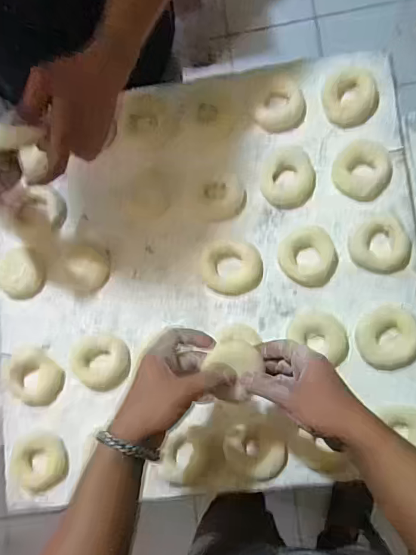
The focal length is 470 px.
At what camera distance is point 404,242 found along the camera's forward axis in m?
0.602

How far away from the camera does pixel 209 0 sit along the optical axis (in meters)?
1.694

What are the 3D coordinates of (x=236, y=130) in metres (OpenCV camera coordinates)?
(0.041, -0.199, 0.689)

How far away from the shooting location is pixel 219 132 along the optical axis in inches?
27.20

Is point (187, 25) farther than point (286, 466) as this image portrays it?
Yes

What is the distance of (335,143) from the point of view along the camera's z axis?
660 mm

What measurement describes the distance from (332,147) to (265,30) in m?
1.325

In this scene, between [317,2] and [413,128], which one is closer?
[413,128]

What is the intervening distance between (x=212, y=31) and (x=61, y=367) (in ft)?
4.723

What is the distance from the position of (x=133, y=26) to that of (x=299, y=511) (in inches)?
49.04

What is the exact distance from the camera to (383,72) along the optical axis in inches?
27.67

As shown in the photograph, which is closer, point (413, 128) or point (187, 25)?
point (413, 128)

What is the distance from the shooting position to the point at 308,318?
0.590m

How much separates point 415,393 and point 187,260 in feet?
1.131

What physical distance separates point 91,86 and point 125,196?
0.174 metres

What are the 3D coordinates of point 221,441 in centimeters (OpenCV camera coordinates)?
(1.7, 20.9, 57.0)

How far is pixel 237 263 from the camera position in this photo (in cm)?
63.8

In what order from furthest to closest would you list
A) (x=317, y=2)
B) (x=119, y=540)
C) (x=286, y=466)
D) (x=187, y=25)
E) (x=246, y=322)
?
(x=317, y=2)
(x=187, y=25)
(x=246, y=322)
(x=286, y=466)
(x=119, y=540)

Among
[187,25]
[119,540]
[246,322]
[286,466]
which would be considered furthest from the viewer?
[187,25]

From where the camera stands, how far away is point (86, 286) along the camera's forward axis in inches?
26.41

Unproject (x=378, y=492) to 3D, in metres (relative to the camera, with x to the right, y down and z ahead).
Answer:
(0.157, 0.197, 0.397)

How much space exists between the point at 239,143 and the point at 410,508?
1.672ft

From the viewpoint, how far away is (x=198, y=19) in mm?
1672
